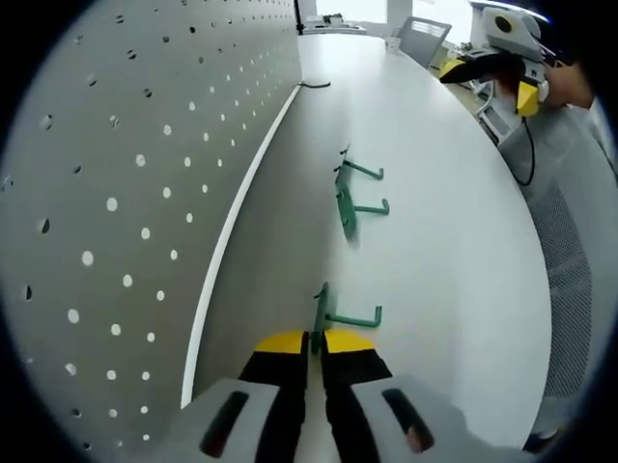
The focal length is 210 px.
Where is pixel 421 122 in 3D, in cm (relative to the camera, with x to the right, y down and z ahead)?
(16.0, -16.4, 23.3)

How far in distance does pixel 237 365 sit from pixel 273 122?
0.260 m

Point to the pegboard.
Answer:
(116, 174)

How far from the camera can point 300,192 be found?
0.179 m

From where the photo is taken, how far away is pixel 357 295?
0.132 m

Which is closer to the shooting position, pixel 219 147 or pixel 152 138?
pixel 152 138

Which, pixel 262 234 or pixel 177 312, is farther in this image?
pixel 262 234

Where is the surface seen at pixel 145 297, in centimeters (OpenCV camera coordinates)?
(-8.7, 3.3, 7.7)

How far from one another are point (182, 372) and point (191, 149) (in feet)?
0.497

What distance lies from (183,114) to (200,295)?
0.404ft

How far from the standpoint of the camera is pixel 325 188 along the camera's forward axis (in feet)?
0.589

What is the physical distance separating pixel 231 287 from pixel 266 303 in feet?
0.099

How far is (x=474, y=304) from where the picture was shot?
117 millimetres

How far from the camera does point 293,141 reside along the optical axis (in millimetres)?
219

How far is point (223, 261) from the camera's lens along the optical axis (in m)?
0.152

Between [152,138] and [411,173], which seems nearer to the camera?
[152,138]

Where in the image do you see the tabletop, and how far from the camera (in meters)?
[454, 250], 0.140 meters

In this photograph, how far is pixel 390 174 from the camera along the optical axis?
18.4cm

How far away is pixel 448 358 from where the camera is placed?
3.98 inches
